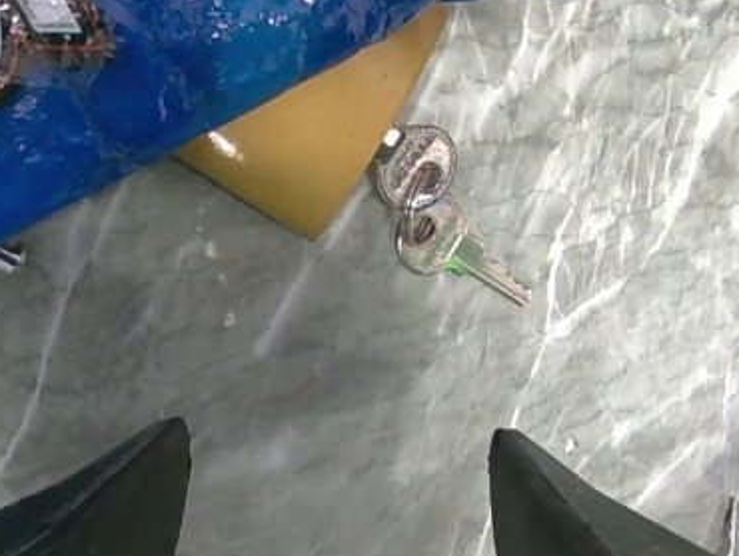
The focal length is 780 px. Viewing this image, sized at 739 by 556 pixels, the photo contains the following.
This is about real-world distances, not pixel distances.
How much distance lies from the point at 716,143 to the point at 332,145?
0.427 ft

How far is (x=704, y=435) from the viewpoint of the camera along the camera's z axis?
252 millimetres

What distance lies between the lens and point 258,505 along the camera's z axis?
0.184 m

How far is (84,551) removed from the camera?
0.094 metres

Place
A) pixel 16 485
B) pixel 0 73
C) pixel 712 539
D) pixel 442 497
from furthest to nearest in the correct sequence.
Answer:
pixel 712 539, pixel 442 497, pixel 16 485, pixel 0 73

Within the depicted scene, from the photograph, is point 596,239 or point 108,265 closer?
point 108,265

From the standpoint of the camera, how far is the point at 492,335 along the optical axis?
0.679ft

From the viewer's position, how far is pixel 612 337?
0.742ft

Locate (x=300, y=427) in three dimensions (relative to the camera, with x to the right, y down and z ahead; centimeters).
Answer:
(-1.7, 3.6, 18.6)

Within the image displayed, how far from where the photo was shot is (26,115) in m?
0.118

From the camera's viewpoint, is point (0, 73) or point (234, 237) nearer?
point (0, 73)

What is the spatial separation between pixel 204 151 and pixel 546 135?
0.094 m

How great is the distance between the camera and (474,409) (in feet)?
0.683

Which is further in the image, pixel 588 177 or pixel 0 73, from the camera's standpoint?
pixel 588 177

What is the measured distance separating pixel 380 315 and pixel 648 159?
0.091 meters

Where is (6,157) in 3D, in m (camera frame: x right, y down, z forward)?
(-0.054, -0.018, 0.118)

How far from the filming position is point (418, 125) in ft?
0.579

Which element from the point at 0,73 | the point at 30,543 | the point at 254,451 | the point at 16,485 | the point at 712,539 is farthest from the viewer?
the point at 712,539

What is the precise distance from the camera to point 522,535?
0.116 m

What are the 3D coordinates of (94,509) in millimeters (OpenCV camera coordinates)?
(-36, 30, 99)

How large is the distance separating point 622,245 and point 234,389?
116 mm

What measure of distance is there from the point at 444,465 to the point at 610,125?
0.101 m

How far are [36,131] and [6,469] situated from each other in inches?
3.02
